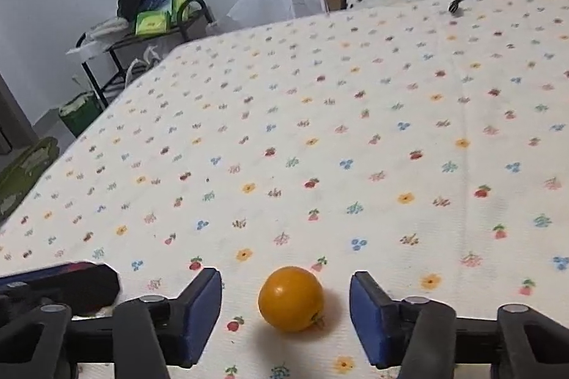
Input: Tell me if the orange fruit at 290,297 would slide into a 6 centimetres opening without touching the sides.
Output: yep
